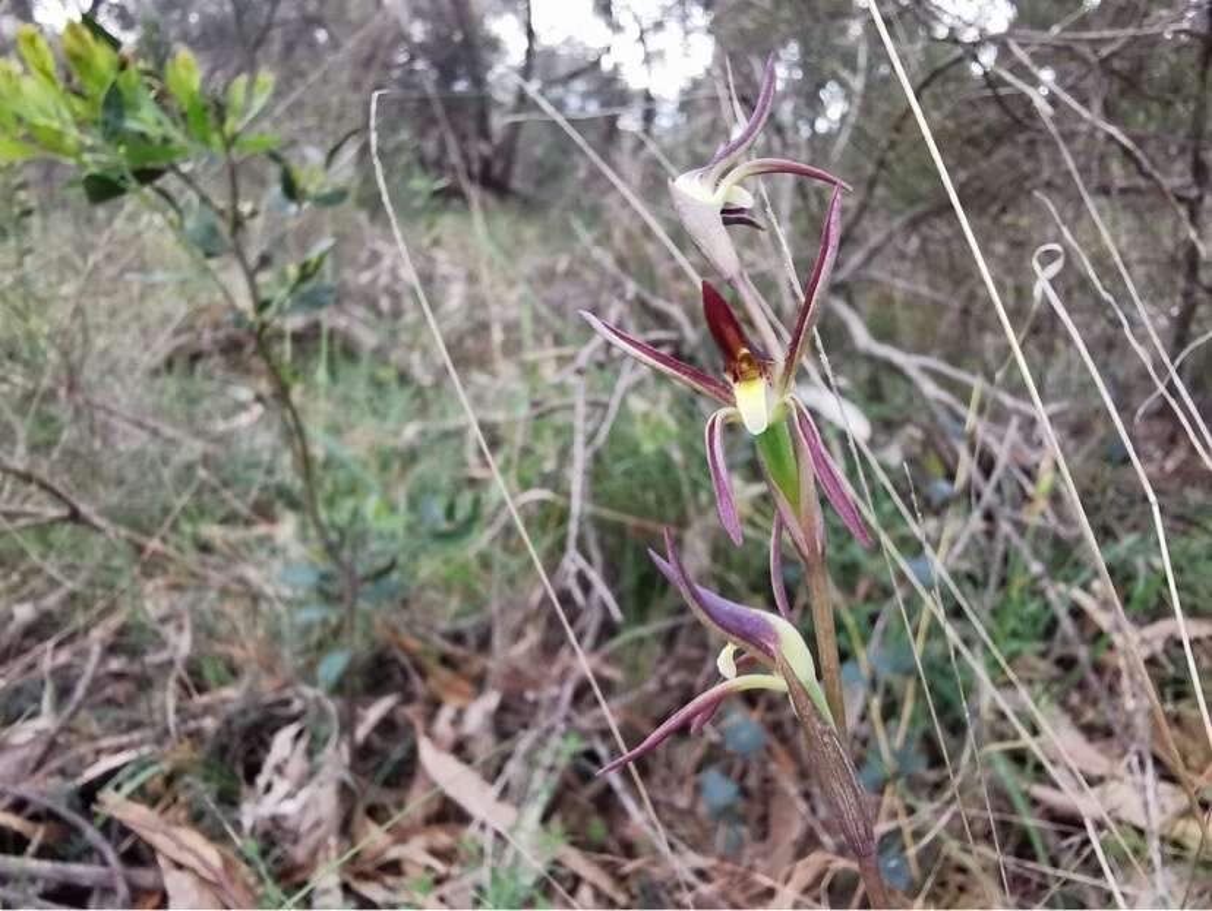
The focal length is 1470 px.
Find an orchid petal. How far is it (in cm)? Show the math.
Pixel: (813, 290)
Edge pixels: (783, 391), (840, 191)
Size in the image = √((840 − 783)² + (391 − 191)²) = 208 px
Real size ≈ 1.9 cm
Distance = focal length × real size / size in the image = 1470 × 1.9 / 208 = 13.4 cm
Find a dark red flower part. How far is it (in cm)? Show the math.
Pixel: (732, 337)
Edge pixels: (703, 281), (754, 378)
Size in the image = √((754 − 703)² + (378 − 281)²) = 110 px
Real size ≈ 1.0 cm
Distance = focal length × real size / size in the image = 1470 × 1.0 / 110 = 13.4 cm
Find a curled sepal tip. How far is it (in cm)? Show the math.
Pixel: (697, 712)
Edge pixels: (599, 772), (773, 674)
Size in the image = √((773 − 599)² + (772 − 674)²) = 200 px
Real size ≈ 1.9 cm
Distance = focal length × real size / size in the image = 1470 × 1.9 / 200 = 14.0 cm
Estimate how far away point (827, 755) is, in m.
0.141
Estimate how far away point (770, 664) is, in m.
0.142
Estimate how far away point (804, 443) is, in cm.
13.9
